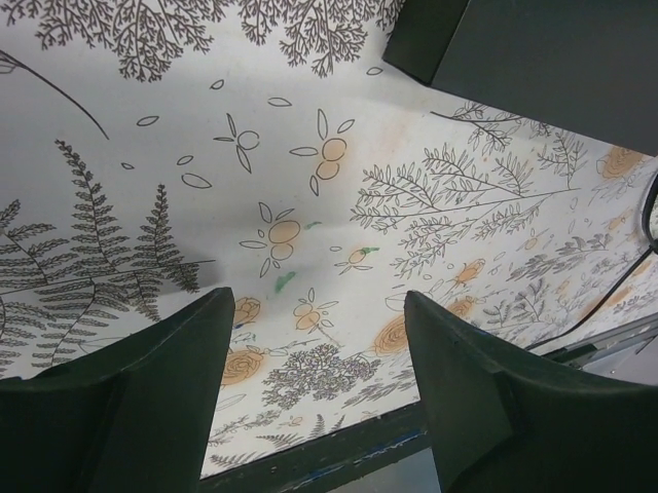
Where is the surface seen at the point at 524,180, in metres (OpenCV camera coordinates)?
(0.103, -0.036, 0.203)

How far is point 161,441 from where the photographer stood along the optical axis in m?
0.086

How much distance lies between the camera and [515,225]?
22.7 centimetres

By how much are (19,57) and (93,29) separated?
0.017 meters

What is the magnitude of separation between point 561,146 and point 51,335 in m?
0.236

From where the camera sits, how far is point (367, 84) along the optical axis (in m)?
0.131

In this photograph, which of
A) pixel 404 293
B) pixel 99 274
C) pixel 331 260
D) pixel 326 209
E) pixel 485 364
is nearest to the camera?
pixel 485 364

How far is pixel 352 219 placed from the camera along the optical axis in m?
0.167

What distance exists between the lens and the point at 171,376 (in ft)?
0.296

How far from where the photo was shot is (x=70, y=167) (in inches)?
4.24

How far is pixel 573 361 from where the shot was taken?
46.9 cm

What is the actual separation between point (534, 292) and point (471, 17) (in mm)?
250

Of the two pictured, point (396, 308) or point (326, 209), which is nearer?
point (326, 209)

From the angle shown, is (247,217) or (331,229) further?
(331,229)

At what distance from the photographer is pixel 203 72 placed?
0.107 m

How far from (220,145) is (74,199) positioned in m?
0.044

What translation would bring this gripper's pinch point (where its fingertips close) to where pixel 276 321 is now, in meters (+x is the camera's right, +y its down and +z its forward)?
(-0.020, 0.016, 0.039)

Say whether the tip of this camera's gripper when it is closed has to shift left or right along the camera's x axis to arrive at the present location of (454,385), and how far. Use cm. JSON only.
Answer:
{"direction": "right", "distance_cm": 3.2}

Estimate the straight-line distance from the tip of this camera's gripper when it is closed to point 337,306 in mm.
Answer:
55

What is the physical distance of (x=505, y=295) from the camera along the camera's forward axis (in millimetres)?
282

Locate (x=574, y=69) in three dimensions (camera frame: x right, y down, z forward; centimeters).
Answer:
(8.3, -5.9, 13.0)

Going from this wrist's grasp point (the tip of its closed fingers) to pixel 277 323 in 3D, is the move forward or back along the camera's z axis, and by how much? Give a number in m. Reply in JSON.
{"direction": "forward", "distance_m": 0.040}

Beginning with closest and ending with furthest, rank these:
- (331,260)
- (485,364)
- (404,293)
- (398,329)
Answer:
(485,364) → (331,260) → (404,293) → (398,329)

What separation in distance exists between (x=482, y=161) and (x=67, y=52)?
0.158 meters

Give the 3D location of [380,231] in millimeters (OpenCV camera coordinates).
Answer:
(27, -8, 180)

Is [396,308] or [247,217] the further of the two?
[396,308]

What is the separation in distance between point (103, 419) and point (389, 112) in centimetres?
12.3
